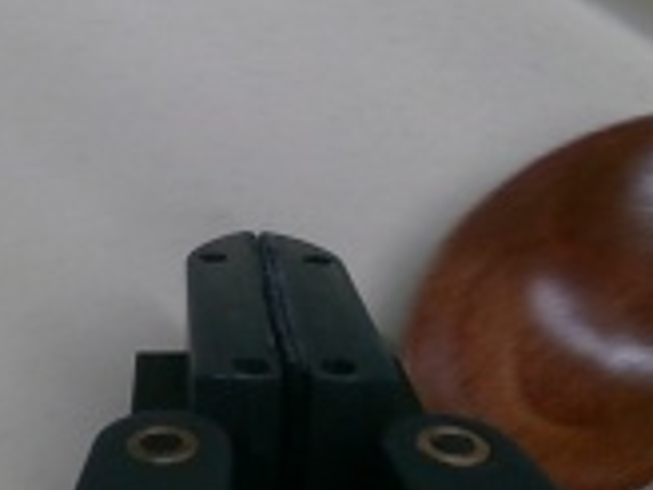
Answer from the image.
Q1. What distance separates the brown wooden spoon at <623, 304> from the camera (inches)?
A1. Around 4.7 inches

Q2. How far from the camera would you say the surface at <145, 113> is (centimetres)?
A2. Around 12.9 centimetres

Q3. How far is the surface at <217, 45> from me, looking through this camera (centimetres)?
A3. Around 13.7 centimetres

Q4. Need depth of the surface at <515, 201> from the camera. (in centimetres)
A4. Around 12.8 centimetres

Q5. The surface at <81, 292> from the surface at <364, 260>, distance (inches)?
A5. Around 1.6 inches

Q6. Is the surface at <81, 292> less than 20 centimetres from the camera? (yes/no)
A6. Yes

